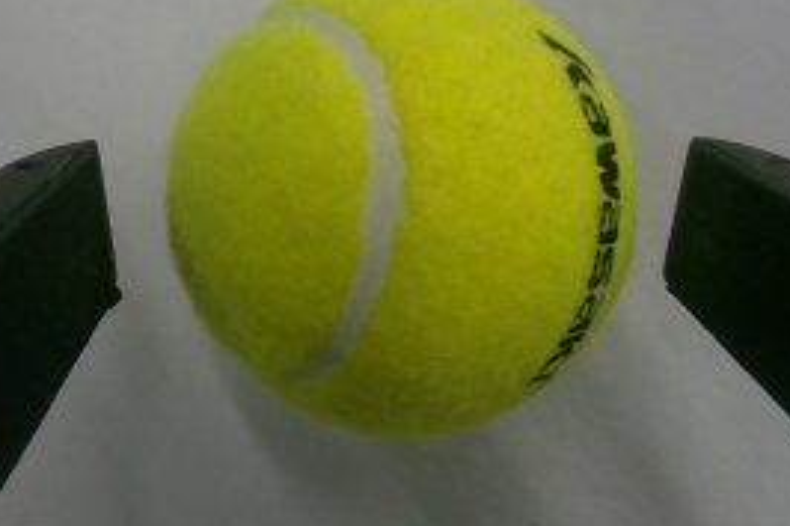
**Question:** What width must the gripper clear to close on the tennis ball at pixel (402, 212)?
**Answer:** 2.2 in

